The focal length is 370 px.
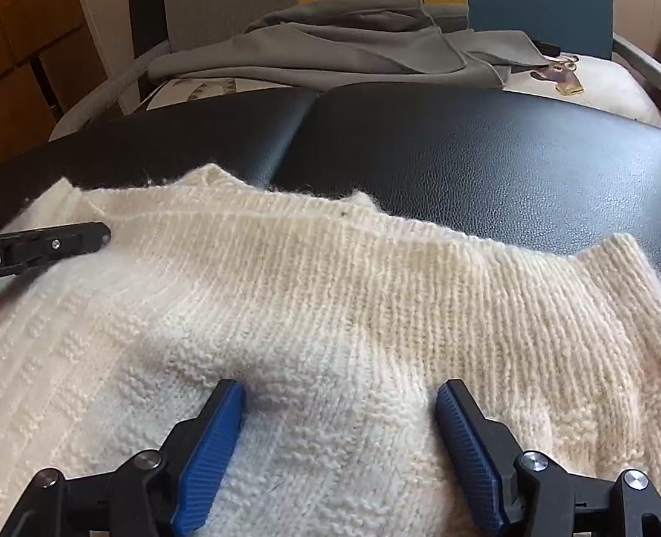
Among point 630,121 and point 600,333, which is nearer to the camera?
point 600,333

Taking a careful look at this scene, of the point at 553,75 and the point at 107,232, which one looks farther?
the point at 553,75

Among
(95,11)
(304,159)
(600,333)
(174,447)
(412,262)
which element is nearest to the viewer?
(174,447)

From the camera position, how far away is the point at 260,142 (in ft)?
0.921

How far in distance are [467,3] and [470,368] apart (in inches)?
31.92

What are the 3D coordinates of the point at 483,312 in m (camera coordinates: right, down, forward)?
(0.055, 0.016, 0.125)

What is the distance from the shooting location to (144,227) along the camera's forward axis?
0.590ft

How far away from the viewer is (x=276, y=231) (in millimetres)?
161

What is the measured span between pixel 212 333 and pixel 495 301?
0.341 ft

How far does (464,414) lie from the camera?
89mm

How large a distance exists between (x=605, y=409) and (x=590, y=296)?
47 mm

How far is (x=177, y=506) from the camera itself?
6.0 centimetres

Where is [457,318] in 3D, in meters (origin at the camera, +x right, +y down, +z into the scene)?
(0.045, 0.018, 0.126)

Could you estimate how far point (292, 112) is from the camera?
31.0cm

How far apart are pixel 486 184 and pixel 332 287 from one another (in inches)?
5.36

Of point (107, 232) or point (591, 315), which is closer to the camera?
point (591, 315)

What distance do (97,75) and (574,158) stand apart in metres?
1.502

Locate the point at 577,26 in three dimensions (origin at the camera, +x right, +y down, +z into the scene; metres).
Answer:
(0.546, -0.553, 0.557)

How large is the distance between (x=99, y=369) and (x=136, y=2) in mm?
1112

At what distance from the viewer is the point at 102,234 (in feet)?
0.583

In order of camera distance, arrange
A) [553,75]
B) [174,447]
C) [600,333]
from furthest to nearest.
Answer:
[553,75] > [600,333] > [174,447]

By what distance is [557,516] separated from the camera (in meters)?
0.048

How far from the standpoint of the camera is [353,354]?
0.391 ft
